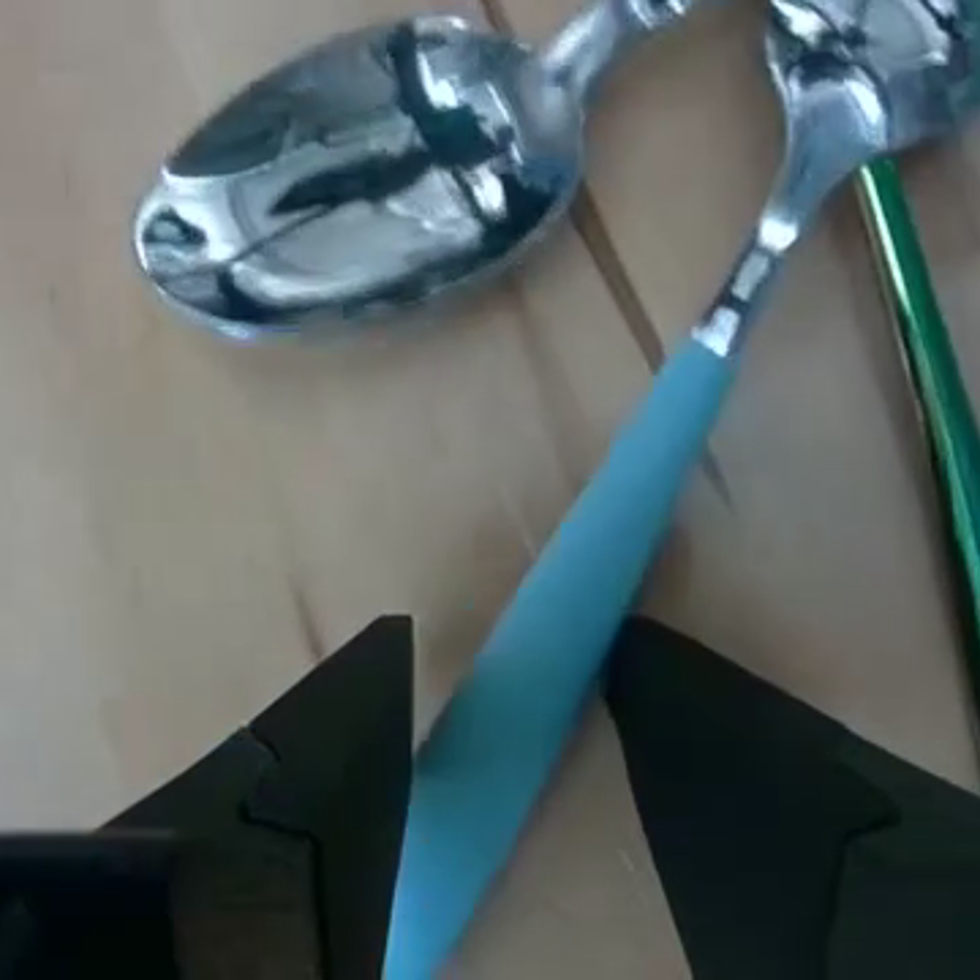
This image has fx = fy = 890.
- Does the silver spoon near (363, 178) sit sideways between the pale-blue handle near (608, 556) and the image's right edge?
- No
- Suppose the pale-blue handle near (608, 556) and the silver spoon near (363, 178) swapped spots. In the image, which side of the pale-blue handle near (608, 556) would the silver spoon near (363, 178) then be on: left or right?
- Right
